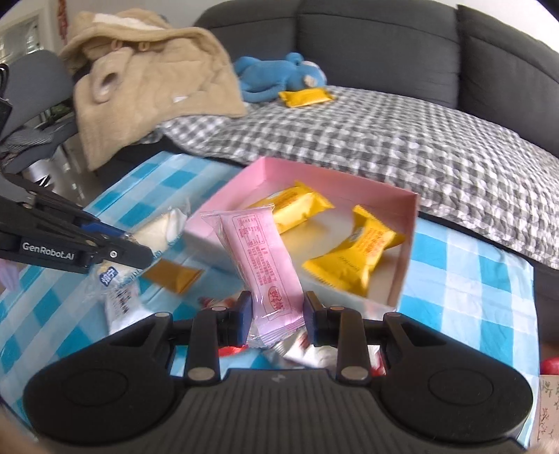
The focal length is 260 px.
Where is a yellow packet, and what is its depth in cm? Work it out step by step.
Position in the image: (296, 204)
Edge pixels: (282, 190), (299, 224)
Span in pixels = sqrt((299 - 282)**2 + (224 - 190)**2) = 38 px
Actual span ~ 4.8 cm
Depth = focal length * actual span / span in pixels = 260 * 4.8 / 38 = 32.8 cm
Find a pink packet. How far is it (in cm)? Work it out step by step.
Position in the image: (249, 235)
Edge pixels: (236, 210), (291, 323)
Span in pixels = sqrt((291 - 236)**2 + (323 - 210)**2) = 126 px
Actual span ~ 7.3 cm
Depth = focal length * actual span / span in pixels = 260 * 7.3 / 126 = 15.1 cm
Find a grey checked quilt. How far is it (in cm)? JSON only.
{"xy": [474, 174], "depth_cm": 31.7}
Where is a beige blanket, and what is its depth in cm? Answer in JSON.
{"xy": [154, 73], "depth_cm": 63.6}
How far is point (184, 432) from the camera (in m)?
0.04
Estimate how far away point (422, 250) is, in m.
0.30
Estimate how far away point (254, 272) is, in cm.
14.0
